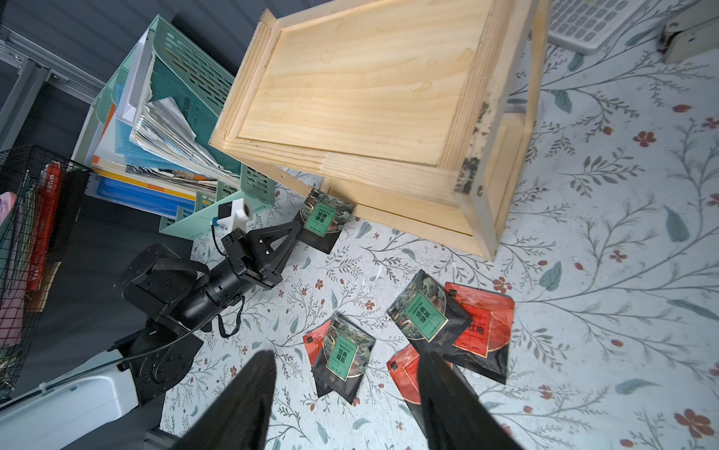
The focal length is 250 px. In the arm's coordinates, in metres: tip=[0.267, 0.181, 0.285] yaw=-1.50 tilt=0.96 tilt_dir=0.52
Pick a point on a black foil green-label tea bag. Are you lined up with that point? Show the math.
Black foil green-label tea bag: pixel (343, 358)
Spot straight below the gripper: (467, 338)
Error right in the picture ≈ -0.182 m
Error up in the picture ≈ -0.032 m
Picture right, in the arm's axes = (cos(yaw), sin(yaw)) = (cos(-1.50), sin(-1.50)) = (0.071, -0.997)
Picture up, in the arm's axes = (-sin(yaw), cos(yaw)) = (0.997, 0.071)
Move = error right × picture right + error up × picture up = -0.182 × (0.071, -0.997) + (-0.032) × (0.997, 0.071) = (-0.045, 0.179) m
New position = tip + move = (0.267, 0.181) + (-0.045, 0.179) = (0.222, 0.360) m
Distance to move = √((-0.045)² + 0.179²) = 0.185 m
Lined up (within 0.02 m)? 0.185 ≥ 0.02, so no
